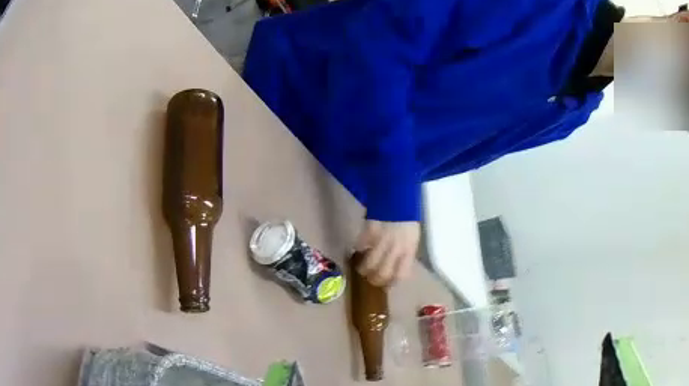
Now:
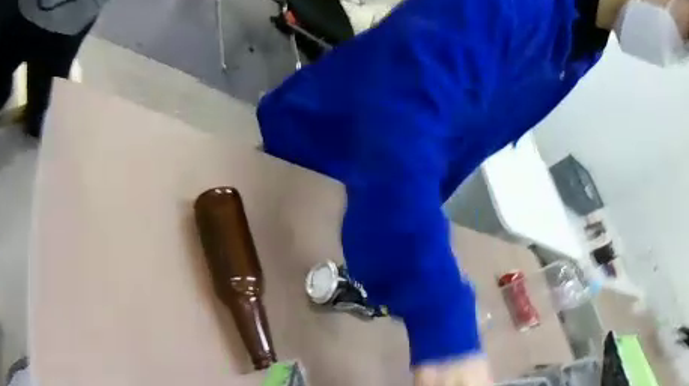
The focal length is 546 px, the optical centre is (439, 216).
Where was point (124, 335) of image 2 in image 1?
[46, 213]
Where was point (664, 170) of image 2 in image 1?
[575, 261]
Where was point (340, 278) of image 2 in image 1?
[293, 243]
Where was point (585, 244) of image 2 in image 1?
[489, 306]
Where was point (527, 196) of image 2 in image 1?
[456, 239]
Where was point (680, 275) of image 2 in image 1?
[564, 365]
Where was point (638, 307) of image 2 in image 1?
[519, 383]
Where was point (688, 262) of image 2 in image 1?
[575, 354]
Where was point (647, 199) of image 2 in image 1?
[551, 283]
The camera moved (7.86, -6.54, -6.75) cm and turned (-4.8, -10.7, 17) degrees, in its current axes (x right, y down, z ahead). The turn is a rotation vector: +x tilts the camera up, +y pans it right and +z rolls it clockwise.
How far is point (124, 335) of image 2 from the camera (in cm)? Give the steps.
In image 1: (46, 213)
Lens distortion: too large to triangulate
Depth by eye ≈ 42.5 cm
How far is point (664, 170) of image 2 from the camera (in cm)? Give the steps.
In image 1: (575, 261)
Lens distortion: too large to triangulate
Depth by eye ≈ 382.0 cm
